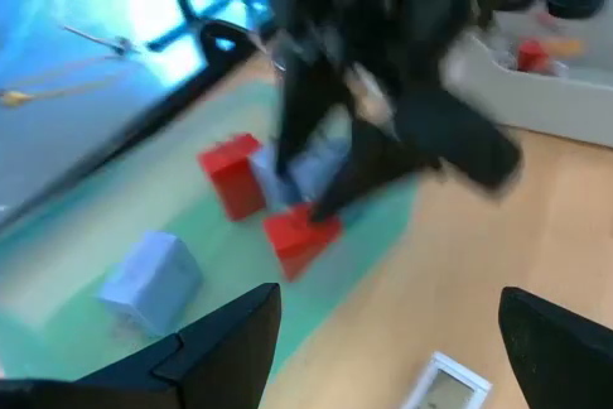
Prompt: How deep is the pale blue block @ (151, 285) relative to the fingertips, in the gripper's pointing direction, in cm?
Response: 12.9cm more.

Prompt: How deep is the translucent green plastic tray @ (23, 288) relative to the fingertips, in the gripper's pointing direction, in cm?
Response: 18.0cm more.

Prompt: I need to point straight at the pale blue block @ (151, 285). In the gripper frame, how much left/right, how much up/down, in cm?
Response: Shift 13.4cm to the left and 6.3cm down.

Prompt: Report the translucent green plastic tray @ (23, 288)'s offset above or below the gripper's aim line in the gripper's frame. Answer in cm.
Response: It's 9.2cm down.

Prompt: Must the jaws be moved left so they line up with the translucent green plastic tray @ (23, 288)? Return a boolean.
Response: True

